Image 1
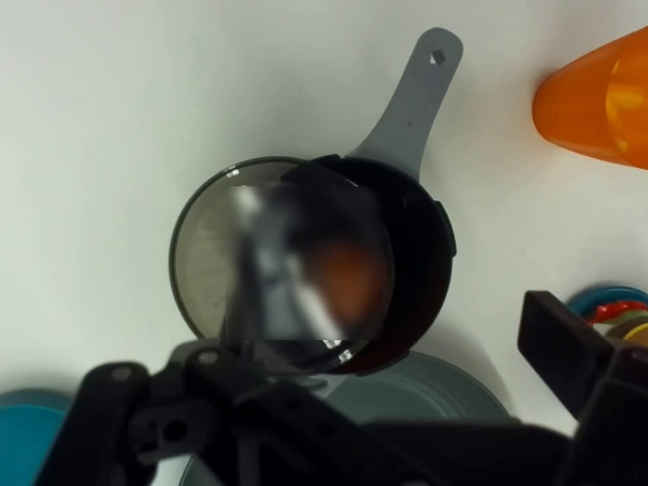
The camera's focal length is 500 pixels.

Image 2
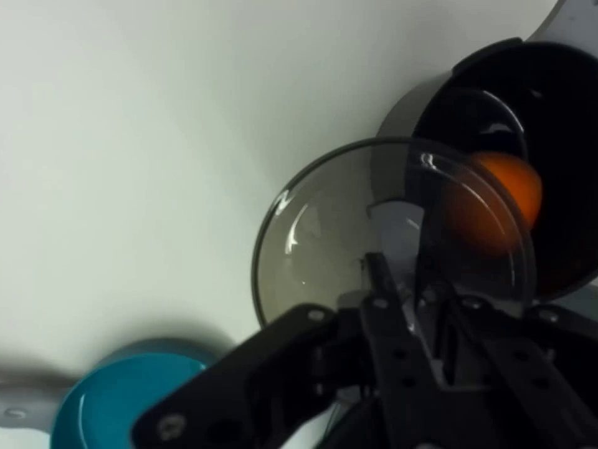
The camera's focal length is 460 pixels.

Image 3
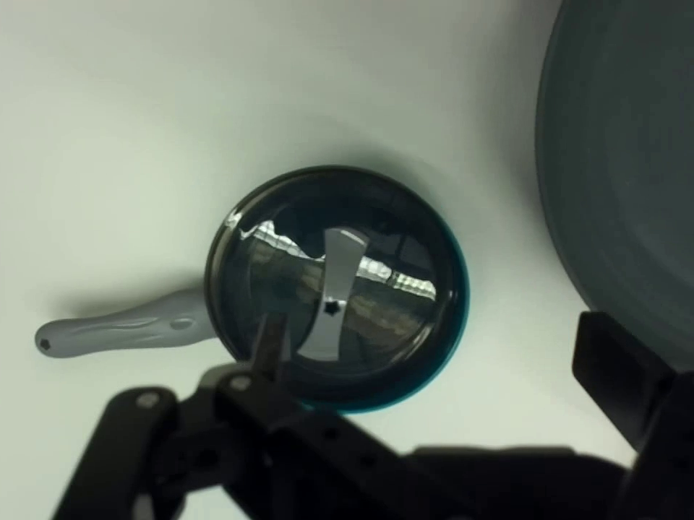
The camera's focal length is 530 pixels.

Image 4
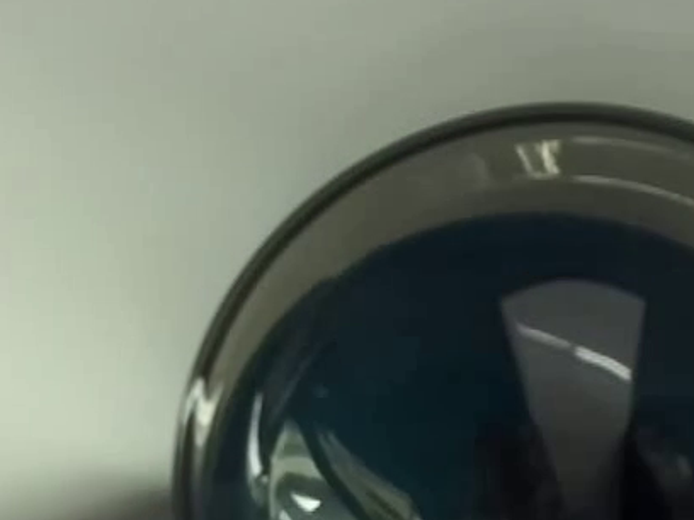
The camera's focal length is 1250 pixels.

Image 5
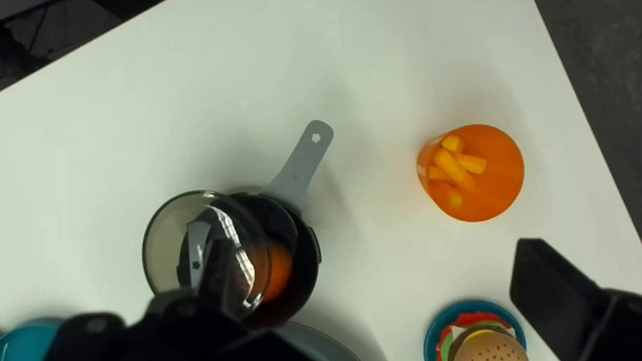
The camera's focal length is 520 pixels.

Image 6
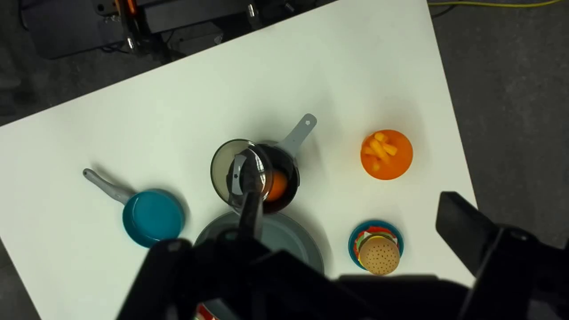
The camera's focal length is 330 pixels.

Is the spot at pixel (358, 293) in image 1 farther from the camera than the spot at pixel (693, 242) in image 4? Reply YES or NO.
YES
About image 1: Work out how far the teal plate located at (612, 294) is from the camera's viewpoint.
roughly 377 millimeters
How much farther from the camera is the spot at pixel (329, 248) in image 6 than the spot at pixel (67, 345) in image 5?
518 millimeters
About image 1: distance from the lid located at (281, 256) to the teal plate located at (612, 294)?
roughly 275 millimeters
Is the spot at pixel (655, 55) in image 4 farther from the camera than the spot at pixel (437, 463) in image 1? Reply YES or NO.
YES
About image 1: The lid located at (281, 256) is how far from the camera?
roughly 229 millimeters
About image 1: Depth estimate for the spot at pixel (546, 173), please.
roughly 356 millimeters
